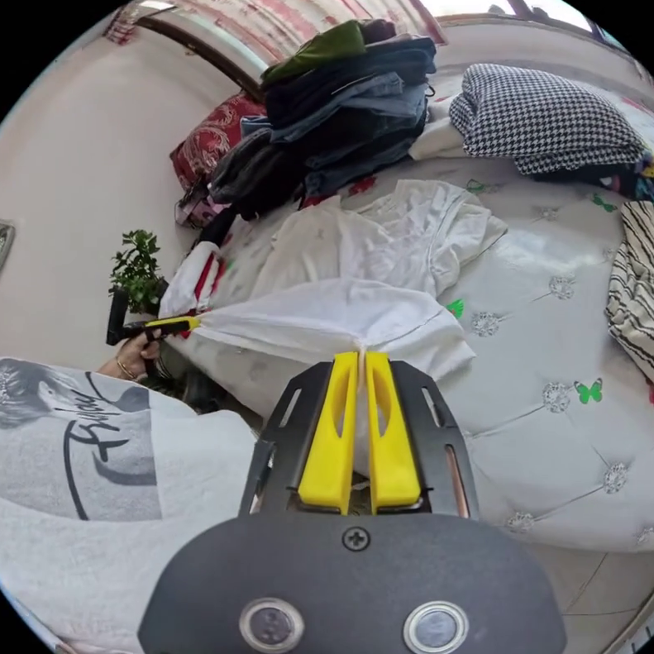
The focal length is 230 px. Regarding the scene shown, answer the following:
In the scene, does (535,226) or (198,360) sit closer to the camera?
(535,226)

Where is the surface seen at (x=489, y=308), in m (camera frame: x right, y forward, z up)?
(0.208, 0.254, 0.030)

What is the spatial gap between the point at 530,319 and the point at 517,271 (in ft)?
0.25

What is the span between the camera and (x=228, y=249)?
1009mm

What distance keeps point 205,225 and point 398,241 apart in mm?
1509

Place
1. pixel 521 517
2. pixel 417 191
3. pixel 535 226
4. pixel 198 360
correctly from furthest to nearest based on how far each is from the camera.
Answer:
pixel 198 360 > pixel 417 191 > pixel 535 226 > pixel 521 517

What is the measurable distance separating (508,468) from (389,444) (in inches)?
8.77

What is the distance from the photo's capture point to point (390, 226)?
41.2 cm

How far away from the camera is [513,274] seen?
0.821ft

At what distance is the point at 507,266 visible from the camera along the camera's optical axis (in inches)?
10.24

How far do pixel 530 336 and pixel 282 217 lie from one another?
810 mm

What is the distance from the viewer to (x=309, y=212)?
59.8 cm

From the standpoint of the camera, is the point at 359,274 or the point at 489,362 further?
the point at 359,274

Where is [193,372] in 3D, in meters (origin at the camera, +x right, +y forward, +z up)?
(-0.949, 1.469, -0.292)

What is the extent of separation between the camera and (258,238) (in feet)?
2.70

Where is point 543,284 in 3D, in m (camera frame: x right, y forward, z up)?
(0.279, 0.219, 0.067)

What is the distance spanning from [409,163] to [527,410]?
1.989ft

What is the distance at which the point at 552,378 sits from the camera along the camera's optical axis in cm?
17.5

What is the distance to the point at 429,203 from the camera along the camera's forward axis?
374 millimetres

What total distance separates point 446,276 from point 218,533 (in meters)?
0.34

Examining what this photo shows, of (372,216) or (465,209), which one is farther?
(372,216)

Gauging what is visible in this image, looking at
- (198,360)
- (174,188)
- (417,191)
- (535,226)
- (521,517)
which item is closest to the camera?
(521,517)

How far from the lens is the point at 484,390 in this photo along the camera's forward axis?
0.715 ft
